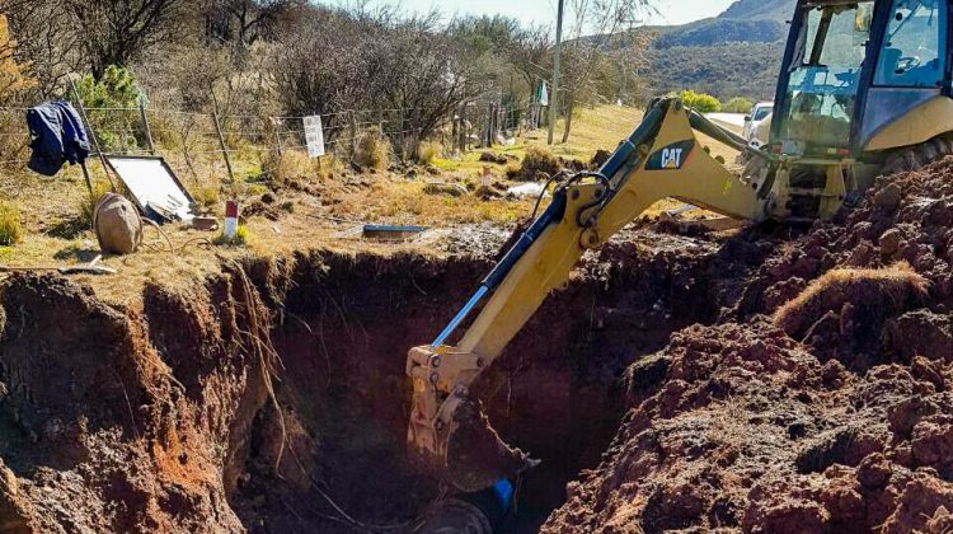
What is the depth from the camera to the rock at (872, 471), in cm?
389.5
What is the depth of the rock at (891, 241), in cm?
635.9
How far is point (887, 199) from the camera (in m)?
7.070
